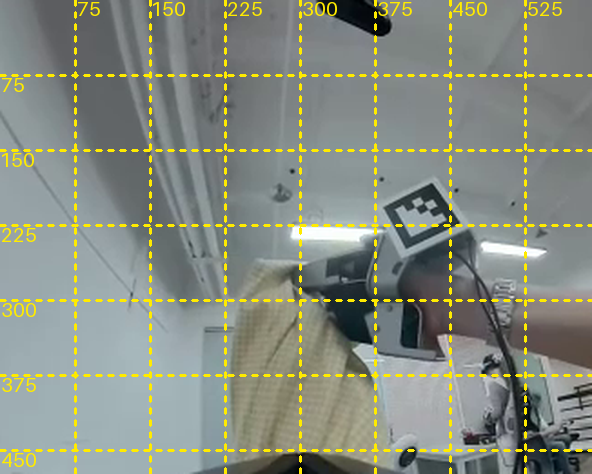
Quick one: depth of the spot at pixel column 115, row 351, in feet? Approximately 4.9 feet.
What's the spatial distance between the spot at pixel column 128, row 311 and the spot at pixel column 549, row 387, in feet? Approximately 19.2 feet.
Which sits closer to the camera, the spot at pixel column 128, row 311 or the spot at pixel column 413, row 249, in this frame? The spot at pixel column 413, row 249.
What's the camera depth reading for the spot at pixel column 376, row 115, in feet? Approximately 8.9 feet.
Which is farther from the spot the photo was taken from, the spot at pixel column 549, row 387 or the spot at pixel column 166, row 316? The spot at pixel column 549, row 387.
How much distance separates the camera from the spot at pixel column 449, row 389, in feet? Approximately 9.4 feet.
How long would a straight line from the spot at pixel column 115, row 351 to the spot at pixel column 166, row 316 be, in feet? Approximately 3.5 feet.
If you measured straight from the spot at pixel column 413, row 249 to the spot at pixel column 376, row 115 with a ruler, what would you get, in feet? Approximately 9.3 feet.
